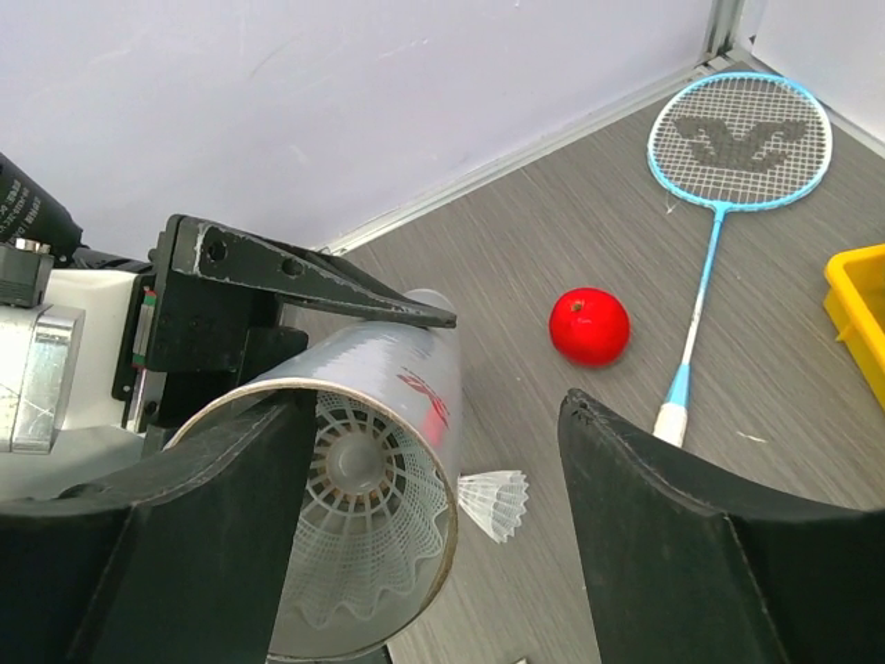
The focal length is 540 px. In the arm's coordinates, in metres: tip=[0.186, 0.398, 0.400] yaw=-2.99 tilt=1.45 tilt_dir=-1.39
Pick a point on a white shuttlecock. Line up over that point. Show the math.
White shuttlecock: at (492, 498)
Where the gripper would land: (434, 396)
Error right in the image ≈ -0.027 m (as if seen from straight overhead; perspective puts the point's pixel right of the landing spot)
Error up in the image ≈ 0.066 m (as if seen from straight overhead; perspective puts the point's pixel below the landing spot)
Image right, in the arm's axes = (cos(yaw), sin(yaw)) = (cos(-2.99), sin(-2.99)) = (-0.989, -0.151)
Image up, in the arm's axes = (-sin(yaw), cos(yaw)) = (0.151, -0.989)
Move = error right × image right + error up × image up = -0.027 × (-0.989, -0.151) + 0.066 × (0.151, -0.989) = (0.037, -0.061) m
Target = tip + move = (0.186, 0.398) + (0.037, -0.061) = (0.223, 0.337) m
Distance to move = √(0.037² + (-0.061)²) = 0.071 m
Lined up before moving (within 0.02 m)? 0.071 ≥ 0.02, so no
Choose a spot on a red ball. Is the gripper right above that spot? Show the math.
Red ball: at (588, 318)
Where the gripper would land: (434, 396)
Error right in the image ≈ 0.072 m
Error up in the image ≈ 0.219 m
Image right, in the arm's axes = (cos(yaw), sin(yaw)) = (cos(-2.99), sin(-2.99)) = (-0.989, -0.151)
Image up, in the arm's axes = (-sin(yaw), cos(yaw)) = (0.151, -0.989)
Move = error right × image right + error up × image up = 0.072 × (-0.989, -0.151) + 0.219 × (0.151, -0.989) = (-0.038, -0.227) m
Target = tip + move = (0.186, 0.398) + (-0.038, -0.227) = (0.148, 0.171) m
Distance to move = √((-0.038)² + (-0.227)²) = 0.230 m
Lined up (within 0.02 m)? 0.230 ≥ 0.02, so no
